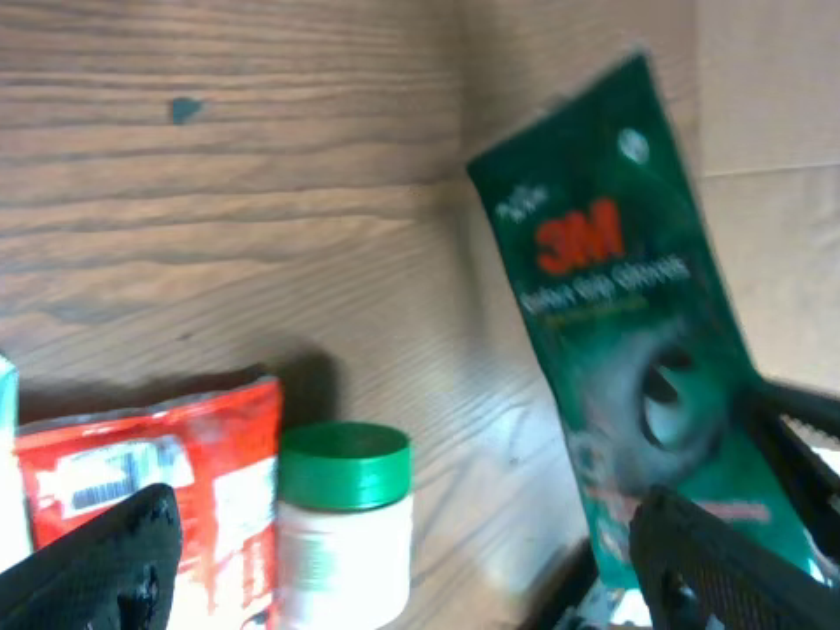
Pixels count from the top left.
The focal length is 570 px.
right or left: where does the green glove pack have to go to get to the white barcode label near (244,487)? Return JSON.
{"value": "left"}
To land on the white barcode label, should the green glove pack move up or down on screen? Return JSON.
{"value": "down"}
